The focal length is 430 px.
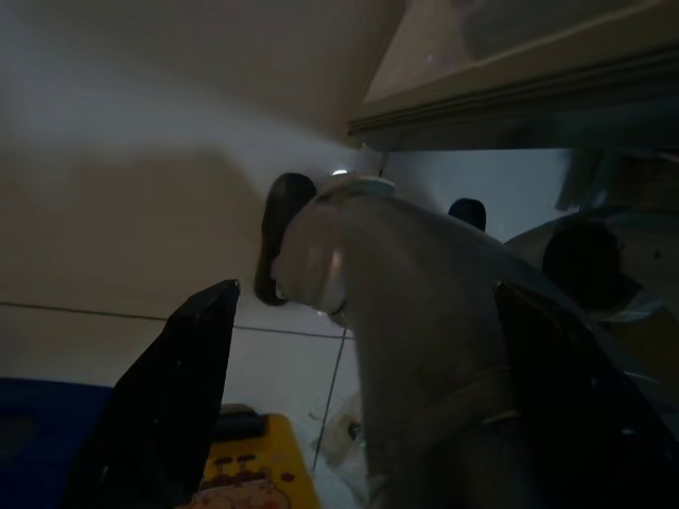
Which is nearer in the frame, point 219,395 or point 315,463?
point 219,395

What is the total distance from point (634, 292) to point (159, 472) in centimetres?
37.4

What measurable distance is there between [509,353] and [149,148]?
565 millimetres

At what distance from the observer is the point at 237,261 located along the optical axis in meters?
0.626

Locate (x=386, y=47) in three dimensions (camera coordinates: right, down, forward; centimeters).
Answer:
(6.2, -28.3, 59.5)

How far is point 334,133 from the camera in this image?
610mm

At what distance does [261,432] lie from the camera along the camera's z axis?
2.203 ft

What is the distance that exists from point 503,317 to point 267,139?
0.531 m

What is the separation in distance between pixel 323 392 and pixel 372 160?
39.0 cm

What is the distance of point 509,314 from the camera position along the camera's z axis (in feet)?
0.336

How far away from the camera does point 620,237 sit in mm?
341

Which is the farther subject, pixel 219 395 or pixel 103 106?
pixel 103 106

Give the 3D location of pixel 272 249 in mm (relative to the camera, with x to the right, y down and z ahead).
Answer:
(-100, -3, 624)

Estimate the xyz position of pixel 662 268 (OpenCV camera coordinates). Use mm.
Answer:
(226, 12, 301)

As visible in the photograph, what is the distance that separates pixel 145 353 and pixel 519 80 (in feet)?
0.611

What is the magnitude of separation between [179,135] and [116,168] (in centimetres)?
9.3

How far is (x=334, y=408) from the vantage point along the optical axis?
2.420 feet

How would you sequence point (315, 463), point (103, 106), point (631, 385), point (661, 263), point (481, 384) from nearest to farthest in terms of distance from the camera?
point (631, 385), point (481, 384), point (661, 263), point (103, 106), point (315, 463)

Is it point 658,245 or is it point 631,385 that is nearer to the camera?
point 631,385

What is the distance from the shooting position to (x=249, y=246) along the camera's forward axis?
0.623 metres

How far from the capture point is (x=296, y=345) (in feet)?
2.276

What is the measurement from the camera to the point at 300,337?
2.271ft

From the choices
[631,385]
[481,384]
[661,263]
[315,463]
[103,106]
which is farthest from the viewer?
[315,463]
